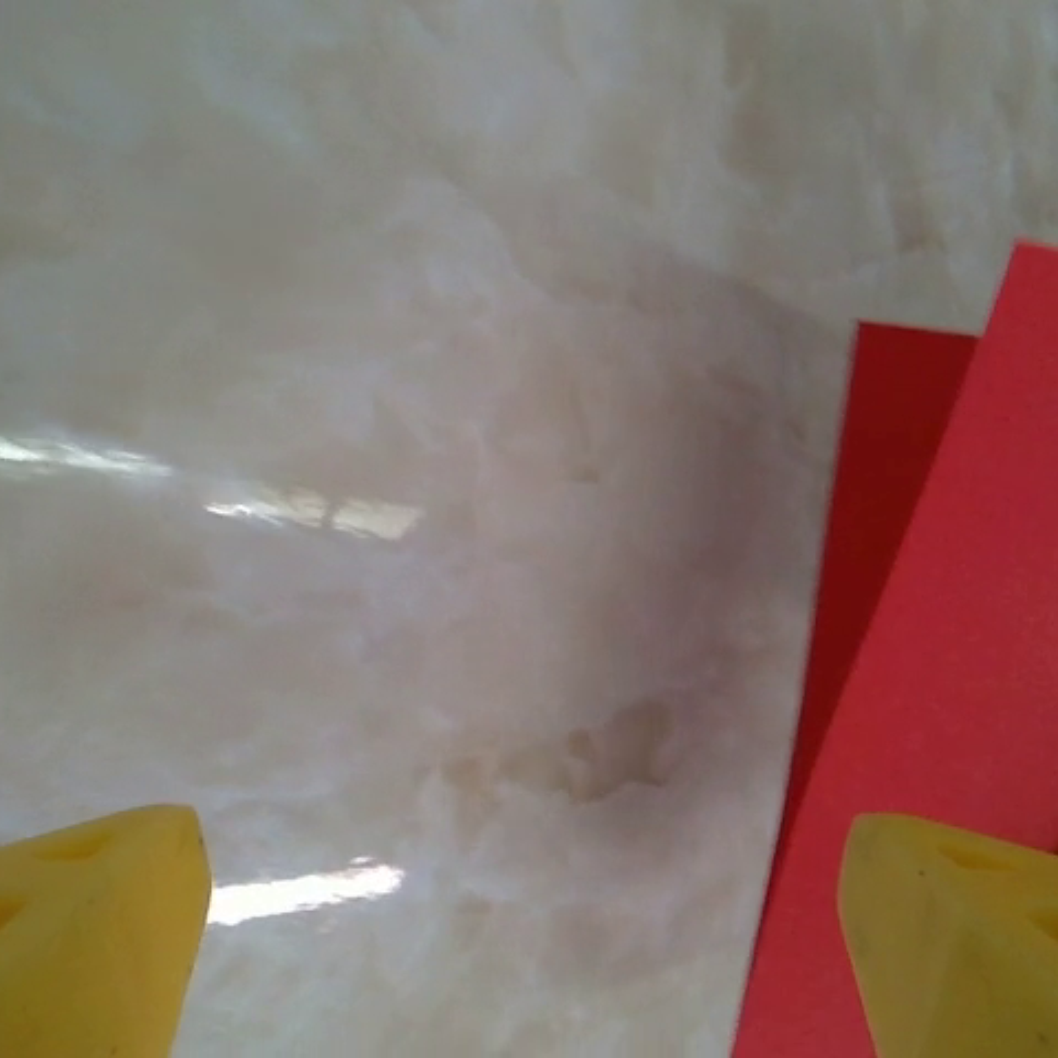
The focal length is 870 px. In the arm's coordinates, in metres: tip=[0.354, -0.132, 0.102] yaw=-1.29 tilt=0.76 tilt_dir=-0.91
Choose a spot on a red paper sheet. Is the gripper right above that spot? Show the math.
Red paper sheet: at (1041, 695)
Spot straight below the gripper: (201, 649)
Offset right in the picture ≈ 0.103 m
Offset up in the picture ≈ -0.004 m
Picture right, in the arm's axes = (cos(yaw), sin(yaw)) = (cos(-1.29), sin(-1.29)) = (0.277, -0.961)
Picture up, in the arm's axes = (-sin(yaw), cos(yaw)) = (0.961, 0.277)
Move = offset right * picture right + offset up * picture up = 0.103 * (0.277, -0.961) + (-0.004) * (0.961, 0.277) = (0.025, -0.100) m
New position = tip + move = (0.354, -0.132) + (0.025, -0.100) = (0.379, -0.232) m
Distance to move = sqrt(0.025^2 + (-0.100)^2) = 0.103 m
Lined up (within 0.02 m)? 0.103 >= 0.02, so no
